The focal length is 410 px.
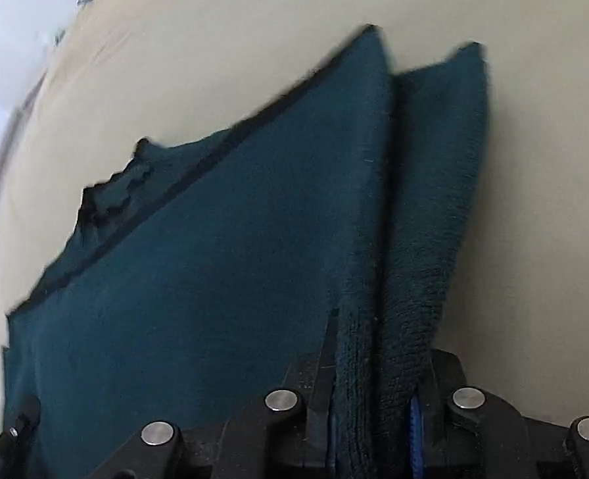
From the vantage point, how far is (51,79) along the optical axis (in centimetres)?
62.6

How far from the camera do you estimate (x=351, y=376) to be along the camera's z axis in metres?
0.084

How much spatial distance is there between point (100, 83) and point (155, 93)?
0.159 metres

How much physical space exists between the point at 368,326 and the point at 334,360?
12 millimetres

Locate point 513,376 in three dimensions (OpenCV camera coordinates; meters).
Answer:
(0.058, 0.038, 0.095)

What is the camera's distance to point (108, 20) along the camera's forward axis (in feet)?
1.803

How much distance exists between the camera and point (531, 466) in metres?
0.051

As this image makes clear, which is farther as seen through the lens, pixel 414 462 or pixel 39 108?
pixel 39 108

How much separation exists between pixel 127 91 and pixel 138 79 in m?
0.014

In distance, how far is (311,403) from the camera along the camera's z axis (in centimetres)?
7.9

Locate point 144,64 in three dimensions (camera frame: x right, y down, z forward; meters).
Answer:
(-0.138, -0.148, 0.320)

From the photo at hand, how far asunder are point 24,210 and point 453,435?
1.500 ft

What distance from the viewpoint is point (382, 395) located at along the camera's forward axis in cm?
8.3

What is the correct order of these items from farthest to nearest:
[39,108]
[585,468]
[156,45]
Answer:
[39,108] > [156,45] > [585,468]

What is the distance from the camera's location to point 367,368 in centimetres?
8.7

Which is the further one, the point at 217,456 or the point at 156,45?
the point at 156,45

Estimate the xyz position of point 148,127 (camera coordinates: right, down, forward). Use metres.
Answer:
(-0.102, -0.073, 0.259)

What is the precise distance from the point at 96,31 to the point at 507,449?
723 mm

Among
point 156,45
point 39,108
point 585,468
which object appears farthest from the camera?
point 39,108

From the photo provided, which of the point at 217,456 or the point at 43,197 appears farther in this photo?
the point at 43,197

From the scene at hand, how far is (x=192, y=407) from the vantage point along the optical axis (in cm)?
15.7

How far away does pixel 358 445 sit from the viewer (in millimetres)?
74

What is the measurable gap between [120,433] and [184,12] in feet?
1.099
